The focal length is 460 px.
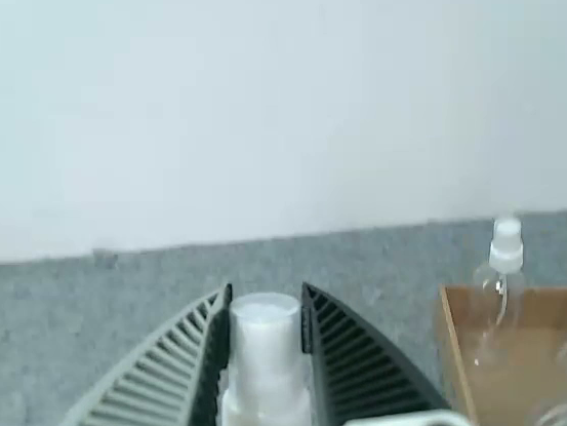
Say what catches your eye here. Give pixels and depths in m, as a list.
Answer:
- box (520,365): 0.406 m

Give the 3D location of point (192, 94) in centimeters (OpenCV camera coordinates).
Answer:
(-9.4, -12.2, 48.4)

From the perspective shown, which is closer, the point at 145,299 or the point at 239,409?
the point at 239,409

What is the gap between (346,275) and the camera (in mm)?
514

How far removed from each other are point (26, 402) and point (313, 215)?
365 millimetres

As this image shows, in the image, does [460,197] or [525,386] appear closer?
[525,386]

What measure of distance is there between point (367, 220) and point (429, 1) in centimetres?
26.9

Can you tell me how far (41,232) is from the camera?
581 millimetres

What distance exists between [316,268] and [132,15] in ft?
1.03

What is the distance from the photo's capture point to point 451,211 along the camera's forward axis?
0.60 metres

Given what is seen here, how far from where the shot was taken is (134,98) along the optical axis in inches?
19.10

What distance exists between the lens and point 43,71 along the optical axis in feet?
1.52

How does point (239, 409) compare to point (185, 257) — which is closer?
point (239, 409)

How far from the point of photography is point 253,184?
1.869 ft

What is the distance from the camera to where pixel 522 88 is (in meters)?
0.50

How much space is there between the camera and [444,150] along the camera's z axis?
0.55 m

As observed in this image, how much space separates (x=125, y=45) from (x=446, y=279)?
40.6 centimetres

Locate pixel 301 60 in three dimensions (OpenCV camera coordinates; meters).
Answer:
(0.019, -0.154, 0.469)
